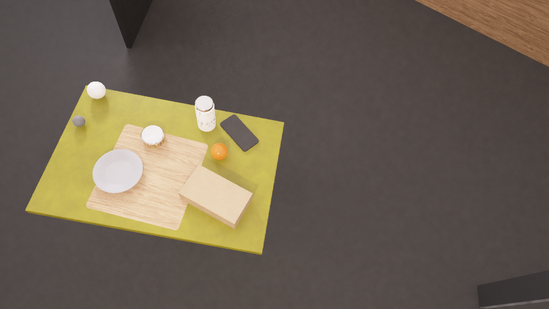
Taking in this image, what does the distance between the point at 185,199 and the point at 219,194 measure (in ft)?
0.40

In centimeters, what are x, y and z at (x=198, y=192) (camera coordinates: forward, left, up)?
(125.7, 26.0, -13.1)

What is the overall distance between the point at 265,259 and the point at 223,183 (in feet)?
2.77

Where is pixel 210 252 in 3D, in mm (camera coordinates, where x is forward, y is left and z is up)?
(1965, 341, -521)

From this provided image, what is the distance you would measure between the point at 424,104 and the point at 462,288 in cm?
120.3

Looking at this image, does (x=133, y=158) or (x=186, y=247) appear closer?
(x=133, y=158)

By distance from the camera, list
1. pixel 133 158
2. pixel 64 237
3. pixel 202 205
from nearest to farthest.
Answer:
pixel 202 205, pixel 133 158, pixel 64 237

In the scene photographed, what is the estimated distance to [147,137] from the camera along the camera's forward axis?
4.463 ft

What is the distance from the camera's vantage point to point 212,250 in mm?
1971

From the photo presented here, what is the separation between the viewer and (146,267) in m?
1.90

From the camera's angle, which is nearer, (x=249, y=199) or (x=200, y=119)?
(x=249, y=199)

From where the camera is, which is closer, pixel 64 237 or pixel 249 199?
pixel 249 199

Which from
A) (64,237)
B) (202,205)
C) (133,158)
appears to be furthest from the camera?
(64,237)

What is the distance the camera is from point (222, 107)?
2377 mm

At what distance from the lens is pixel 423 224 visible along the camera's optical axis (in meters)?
2.16

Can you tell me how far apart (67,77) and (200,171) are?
161.2 cm

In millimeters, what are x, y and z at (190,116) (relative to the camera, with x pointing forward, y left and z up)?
(1458, 333, 149)

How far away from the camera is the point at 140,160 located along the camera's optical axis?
1.33 m

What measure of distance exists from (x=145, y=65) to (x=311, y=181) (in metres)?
1.34

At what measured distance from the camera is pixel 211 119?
1.37m

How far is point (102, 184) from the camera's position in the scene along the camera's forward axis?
4.219ft

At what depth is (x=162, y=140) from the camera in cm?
137.2

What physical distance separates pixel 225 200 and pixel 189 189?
132 millimetres
